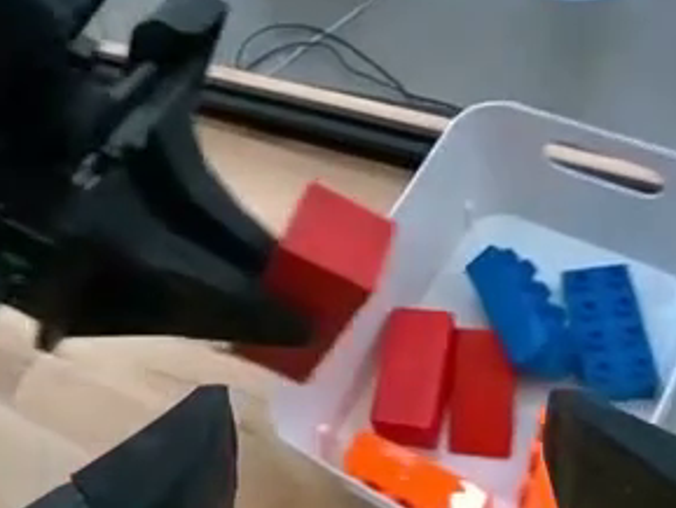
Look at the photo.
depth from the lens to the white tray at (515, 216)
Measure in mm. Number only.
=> 425
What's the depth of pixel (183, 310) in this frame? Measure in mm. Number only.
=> 228
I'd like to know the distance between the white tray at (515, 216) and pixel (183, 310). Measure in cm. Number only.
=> 24.6
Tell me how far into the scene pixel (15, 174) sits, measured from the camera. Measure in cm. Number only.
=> 21.0
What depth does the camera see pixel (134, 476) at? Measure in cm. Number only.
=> 7.6
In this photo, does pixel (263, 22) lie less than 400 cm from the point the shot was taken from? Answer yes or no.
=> yes
